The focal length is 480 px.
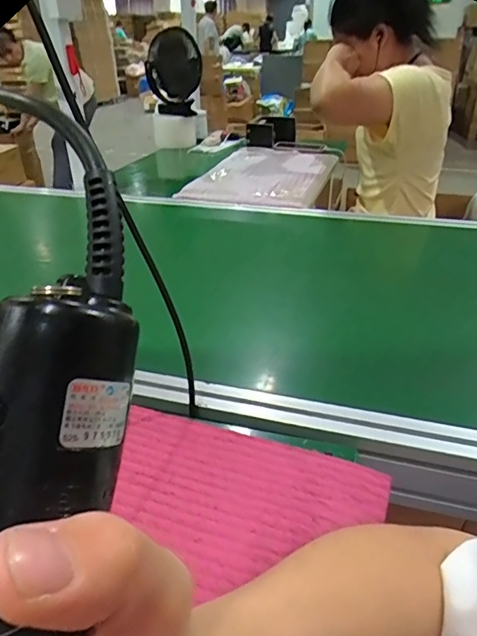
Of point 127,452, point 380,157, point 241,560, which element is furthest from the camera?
point 380,157

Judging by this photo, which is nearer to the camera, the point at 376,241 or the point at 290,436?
the point at 290,436

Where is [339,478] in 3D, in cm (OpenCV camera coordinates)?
(8.5, 13.6, 40.2)

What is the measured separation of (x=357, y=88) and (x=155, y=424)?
87.5 cm

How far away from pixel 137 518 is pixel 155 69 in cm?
142.6

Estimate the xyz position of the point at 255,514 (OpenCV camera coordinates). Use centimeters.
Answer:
(1.3, 15.3, 37.2)

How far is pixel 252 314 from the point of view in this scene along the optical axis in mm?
869

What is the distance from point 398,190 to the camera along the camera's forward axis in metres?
1.168

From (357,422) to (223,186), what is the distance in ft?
2.713

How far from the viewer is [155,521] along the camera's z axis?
0.368m

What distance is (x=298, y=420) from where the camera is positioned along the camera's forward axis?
1.564ft

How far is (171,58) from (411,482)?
4.611 ft

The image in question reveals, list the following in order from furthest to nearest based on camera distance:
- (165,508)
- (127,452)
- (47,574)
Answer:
(127,452) > (165,508) > (47,574)

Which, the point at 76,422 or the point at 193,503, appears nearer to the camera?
the point at 76,422

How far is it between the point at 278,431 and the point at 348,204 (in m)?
1.844

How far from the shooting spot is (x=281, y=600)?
21.1 centimetres

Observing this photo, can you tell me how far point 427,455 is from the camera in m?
0.441

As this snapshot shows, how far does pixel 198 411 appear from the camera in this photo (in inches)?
19.50

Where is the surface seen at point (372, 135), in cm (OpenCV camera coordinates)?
(31.9, -43.5, 113.7)

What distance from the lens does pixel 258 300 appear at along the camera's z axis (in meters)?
0.848

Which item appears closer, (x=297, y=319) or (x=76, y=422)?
(x=76, y=422)

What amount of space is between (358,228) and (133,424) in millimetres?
669

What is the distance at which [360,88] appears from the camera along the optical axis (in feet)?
3.300
